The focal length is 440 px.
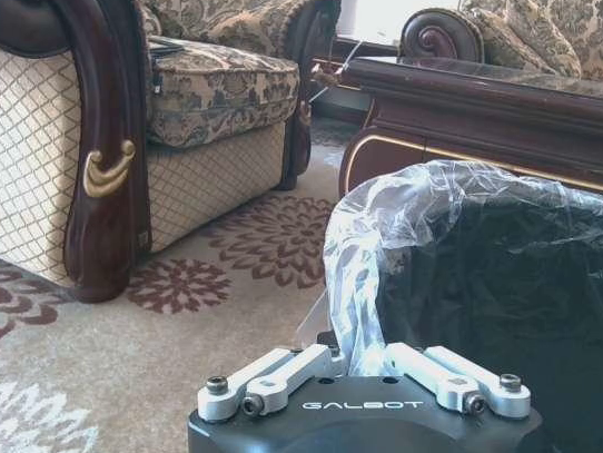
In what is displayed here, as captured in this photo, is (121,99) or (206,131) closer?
(121,99)

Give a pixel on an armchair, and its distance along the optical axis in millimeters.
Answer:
[102,133], 743 millimeters

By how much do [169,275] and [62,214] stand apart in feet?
0.94

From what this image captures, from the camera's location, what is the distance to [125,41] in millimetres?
726

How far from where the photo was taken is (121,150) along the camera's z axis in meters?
0.78

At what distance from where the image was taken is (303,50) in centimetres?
131.0

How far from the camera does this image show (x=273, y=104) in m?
1.12

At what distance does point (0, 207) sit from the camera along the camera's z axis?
2.588 feet

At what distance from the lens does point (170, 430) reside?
61.9cm

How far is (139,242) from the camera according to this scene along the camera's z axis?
0.91 metres

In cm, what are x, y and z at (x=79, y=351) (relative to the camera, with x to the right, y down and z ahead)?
(-37.0, 20.9, 74.1)

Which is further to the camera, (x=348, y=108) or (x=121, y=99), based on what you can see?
(x=348, y=108)

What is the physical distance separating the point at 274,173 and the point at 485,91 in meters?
0.93

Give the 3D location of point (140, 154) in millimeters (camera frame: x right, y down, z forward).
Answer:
(-296, -133, 829)

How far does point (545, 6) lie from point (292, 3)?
1357 millimetres

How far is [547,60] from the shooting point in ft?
5.23

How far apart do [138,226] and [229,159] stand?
32.6 cm

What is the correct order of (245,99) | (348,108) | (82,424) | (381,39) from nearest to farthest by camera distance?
(82,424) < (245,99) < (381,39) < (348,108)
